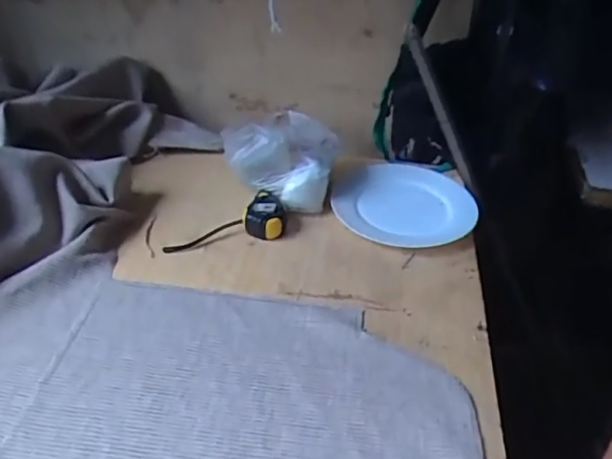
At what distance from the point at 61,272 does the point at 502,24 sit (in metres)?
0.84

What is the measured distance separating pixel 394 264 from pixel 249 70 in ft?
2.37

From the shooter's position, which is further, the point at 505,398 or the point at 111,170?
the point at 505,398

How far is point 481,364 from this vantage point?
0.66 meters

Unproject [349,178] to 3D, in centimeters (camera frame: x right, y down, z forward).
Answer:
(7.9, -9.2, 95.8)

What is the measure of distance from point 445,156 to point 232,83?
25.60 inches

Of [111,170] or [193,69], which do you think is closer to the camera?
[111,170]

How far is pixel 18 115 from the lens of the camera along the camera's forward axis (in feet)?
2.71

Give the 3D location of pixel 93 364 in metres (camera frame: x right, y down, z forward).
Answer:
(-0.258, 0.163, 0.641)

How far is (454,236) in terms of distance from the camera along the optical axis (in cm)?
83.6

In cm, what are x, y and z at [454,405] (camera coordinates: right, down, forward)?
(17.1, 20.2, 60.7)

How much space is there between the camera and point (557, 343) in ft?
5.86

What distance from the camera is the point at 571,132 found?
48.04 inches

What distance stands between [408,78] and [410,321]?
48.5cm

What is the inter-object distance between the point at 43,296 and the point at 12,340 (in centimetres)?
7.6

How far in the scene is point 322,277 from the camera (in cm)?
77.5

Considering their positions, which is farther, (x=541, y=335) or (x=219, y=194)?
(x=541, y=335)

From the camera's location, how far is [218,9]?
3.659ft

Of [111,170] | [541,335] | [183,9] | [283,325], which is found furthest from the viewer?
[541,335]

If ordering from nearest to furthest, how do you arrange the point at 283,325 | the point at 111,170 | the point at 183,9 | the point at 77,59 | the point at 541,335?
the point at 283,325 → the point at 111,170 → the point at 183,9 → the point at 77,59 → the point at 541,335

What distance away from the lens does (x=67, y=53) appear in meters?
1.28

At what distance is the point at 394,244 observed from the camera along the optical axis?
825mm

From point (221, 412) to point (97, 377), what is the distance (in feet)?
0.52
